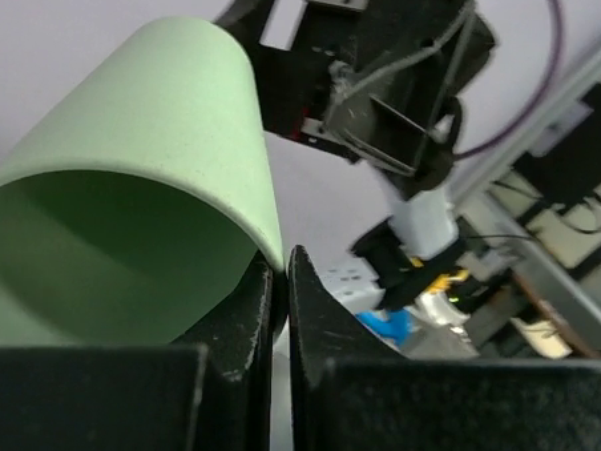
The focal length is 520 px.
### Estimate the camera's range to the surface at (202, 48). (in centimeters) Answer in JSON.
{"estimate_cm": 18.9}

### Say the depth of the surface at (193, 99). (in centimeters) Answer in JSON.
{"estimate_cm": 14.2}

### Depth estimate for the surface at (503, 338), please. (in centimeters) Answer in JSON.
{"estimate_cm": 435.6}

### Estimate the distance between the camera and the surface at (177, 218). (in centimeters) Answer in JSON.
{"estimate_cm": 19.1}

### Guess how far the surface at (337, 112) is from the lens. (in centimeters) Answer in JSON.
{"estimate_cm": 21.5}

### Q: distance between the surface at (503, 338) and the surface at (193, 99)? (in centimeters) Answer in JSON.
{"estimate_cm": 463.6}

